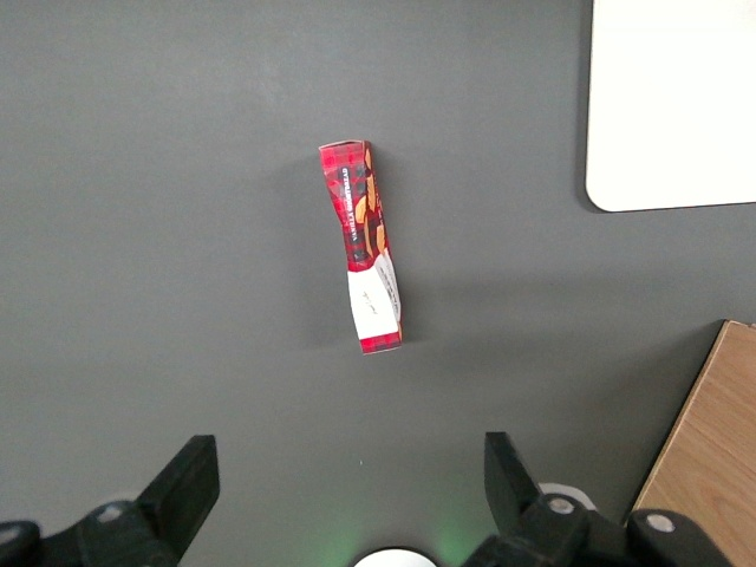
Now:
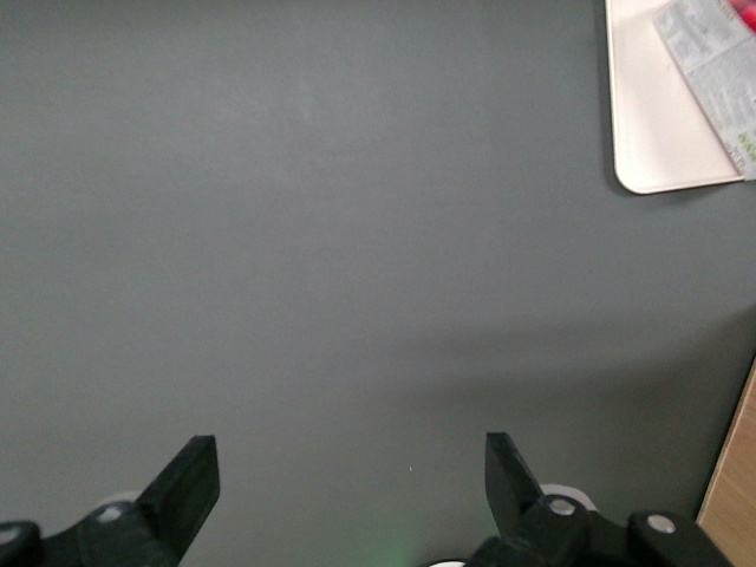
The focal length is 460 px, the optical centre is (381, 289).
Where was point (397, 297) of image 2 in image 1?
hidden
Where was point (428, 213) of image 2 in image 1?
[393, 214]
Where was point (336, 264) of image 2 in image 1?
[295, 259]
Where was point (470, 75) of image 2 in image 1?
[447, 72]
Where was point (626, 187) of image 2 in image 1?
[595, 203]
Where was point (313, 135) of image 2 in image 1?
[277, 123]
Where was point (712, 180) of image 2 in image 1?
[678, 204]
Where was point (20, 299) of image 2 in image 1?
out of view
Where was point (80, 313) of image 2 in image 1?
[21, 293]
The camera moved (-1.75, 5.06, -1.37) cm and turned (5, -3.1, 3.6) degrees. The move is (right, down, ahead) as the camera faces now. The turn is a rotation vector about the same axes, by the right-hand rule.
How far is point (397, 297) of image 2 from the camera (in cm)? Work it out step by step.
Same point in image 1: hidden, so can't triangulate
Depth ≈ 57.8 cm
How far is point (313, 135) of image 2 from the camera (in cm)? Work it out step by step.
Same point in image 1: (277, 123)
Lens distortion: small
Without the rotation = (277, 123) rotated by (-5, 3.1, -3.6) degrees = (297, 174)
Shift in y = 174 - 135 = 39 px
Pixels from centre = 174 - 289 = -115 px
Depth = (focal length * move down - pixels from centre * move ahead) / shift = (460 * 5.06 - (-115) * (-1.37)) / 39 = (2327.6 - 157.55) / 39 = 2170.05 / 39 = 55.6 cm
